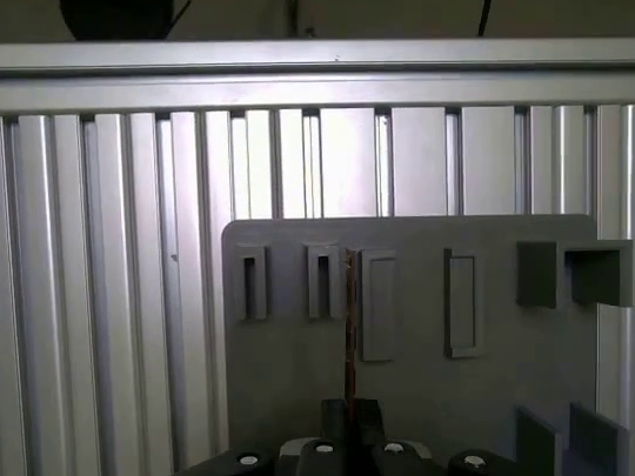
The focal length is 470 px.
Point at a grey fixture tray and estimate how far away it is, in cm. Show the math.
Position in the image: (478, 309)
Endpoints: (227, 350), (595, 350)
Size in pixels = 595 - 227 = 368 px
True size ~ 20.5 cm
Distance from the camera = focal length * true size / size in pixels = 470 * 20.5 / 368 = 26.2 cm
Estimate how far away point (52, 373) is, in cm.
25.1
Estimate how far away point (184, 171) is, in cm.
24.9
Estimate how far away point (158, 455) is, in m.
0.26
